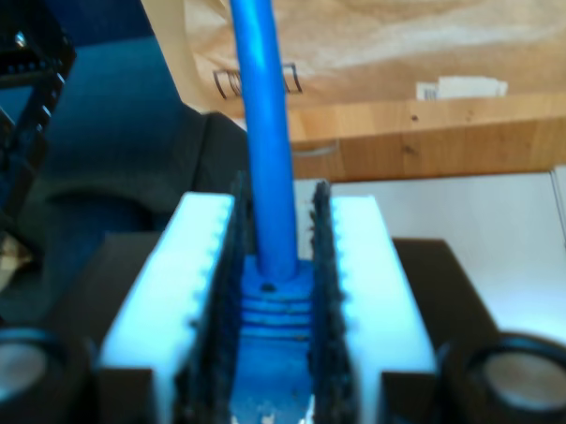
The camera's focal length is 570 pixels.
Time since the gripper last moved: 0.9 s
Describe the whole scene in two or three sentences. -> A gripper with two pale, glowing-looking pads points out over a white surface with a wooden edge, and a blue rod rises between its jaws. Brown paper with some dark markings lies beyond the wooden edge. The left side is dark, with a black slotted part in the upper corner.
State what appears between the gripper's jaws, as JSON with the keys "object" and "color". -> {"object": "rod-shaped item", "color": "blue"}
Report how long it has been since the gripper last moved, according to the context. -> It has been 0.9 s since the gripper last moved.
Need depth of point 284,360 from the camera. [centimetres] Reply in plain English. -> About 10.6 centimetres.
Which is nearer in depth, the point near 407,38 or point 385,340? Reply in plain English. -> Point 385,340 is nearer the lens.
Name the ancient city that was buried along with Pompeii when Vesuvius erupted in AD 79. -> Herculaneum
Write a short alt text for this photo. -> A gripper's view of a blue rod between its jaws, with brown paper and a wooden edge behind.
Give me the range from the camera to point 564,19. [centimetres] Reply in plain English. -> Maybe 43.8 centimetres.
